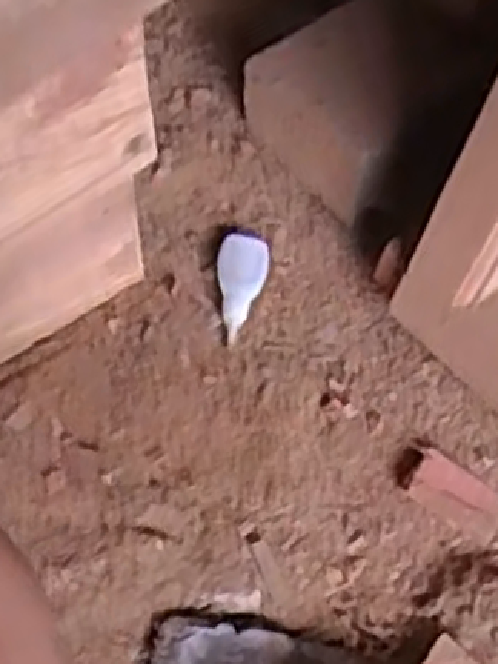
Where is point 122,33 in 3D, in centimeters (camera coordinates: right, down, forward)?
(-6.4, -15.0, 54.3)

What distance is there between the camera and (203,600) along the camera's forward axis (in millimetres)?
654

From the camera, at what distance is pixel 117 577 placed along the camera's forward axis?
2.178ft

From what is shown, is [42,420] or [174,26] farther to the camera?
[174,26]

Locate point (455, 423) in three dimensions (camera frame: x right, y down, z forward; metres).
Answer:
(0.135, 0.060, 0.703)

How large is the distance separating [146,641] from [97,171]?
284 mm

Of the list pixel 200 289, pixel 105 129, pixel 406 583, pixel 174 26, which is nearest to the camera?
pixel 105 129

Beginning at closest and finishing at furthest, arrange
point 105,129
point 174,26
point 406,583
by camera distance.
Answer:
point 105,129
point 406,583
point 174,26

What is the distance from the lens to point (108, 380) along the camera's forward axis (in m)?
0.722

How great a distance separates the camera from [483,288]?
2.149ft

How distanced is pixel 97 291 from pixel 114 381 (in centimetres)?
6.4

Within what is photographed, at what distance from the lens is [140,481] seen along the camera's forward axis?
68.9 cm

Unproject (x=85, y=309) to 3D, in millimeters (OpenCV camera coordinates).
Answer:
(-113, -15, 738)

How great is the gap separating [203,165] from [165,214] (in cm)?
4.7

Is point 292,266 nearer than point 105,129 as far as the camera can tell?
No

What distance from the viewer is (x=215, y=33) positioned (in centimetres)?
83.9

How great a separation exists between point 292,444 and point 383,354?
0.091 m

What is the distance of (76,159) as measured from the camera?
0.599 metres

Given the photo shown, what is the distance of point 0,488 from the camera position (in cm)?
68.7

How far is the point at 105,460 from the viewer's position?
0.694 m

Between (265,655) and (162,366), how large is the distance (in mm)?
206

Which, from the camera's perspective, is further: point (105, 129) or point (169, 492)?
point (169, 492)

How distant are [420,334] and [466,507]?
0.114 metres
